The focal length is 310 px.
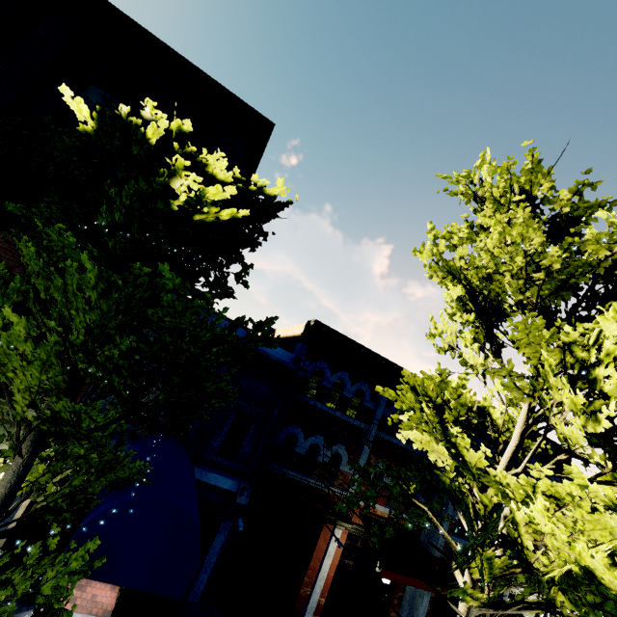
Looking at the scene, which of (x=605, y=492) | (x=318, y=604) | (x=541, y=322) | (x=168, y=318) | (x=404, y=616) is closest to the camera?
(x=168, y=318)

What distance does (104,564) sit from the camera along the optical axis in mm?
4621

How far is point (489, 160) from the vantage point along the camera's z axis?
10.1 m

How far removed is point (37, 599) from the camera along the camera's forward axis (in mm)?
3717

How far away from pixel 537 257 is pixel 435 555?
11.5 meters

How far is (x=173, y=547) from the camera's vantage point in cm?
497

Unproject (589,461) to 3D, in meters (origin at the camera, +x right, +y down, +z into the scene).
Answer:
(7.37, 4.01, 8.09)

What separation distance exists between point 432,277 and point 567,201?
385 centimetres

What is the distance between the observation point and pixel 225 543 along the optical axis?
28.7 feet

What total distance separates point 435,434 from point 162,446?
665 centimetres

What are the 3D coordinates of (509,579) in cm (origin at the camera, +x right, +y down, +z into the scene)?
(441, 595, 677)

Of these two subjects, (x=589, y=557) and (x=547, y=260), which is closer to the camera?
(x=589, y=557)

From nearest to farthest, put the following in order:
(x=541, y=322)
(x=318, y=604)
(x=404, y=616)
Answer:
1. (x=541, y=322)
2. (x=318, y=604)
3. (x=404, y=616)

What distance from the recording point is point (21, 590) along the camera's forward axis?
12.5ft

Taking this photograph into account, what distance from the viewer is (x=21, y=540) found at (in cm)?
722

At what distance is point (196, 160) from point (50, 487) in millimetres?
6576

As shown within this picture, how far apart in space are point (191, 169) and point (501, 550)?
12063 millimetres

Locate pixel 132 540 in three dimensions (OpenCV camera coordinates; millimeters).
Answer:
(-2727, 3593, 4781)

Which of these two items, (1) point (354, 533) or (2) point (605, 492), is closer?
(2) point (605, 492)

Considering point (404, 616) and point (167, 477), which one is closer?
point (167, 477)

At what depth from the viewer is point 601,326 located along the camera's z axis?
5762 millimetres

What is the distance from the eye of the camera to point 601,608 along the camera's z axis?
18.4 feet

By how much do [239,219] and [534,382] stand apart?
7.12 m
